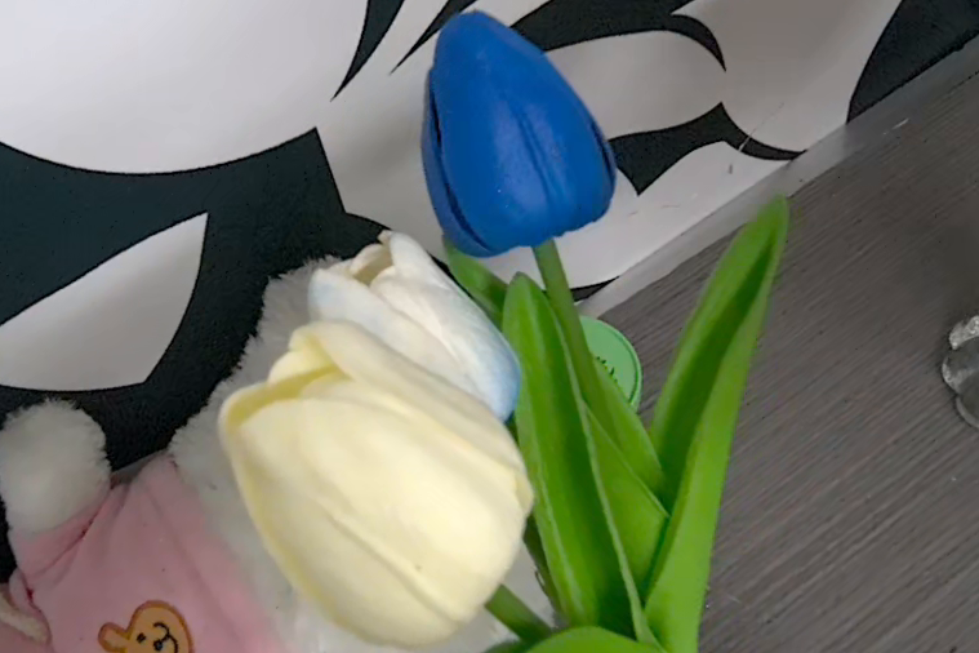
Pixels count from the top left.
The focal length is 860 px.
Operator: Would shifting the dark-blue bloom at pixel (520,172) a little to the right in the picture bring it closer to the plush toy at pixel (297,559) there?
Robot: no
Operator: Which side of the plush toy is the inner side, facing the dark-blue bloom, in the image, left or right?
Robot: right
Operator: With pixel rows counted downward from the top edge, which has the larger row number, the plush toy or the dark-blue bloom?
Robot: the plush toy
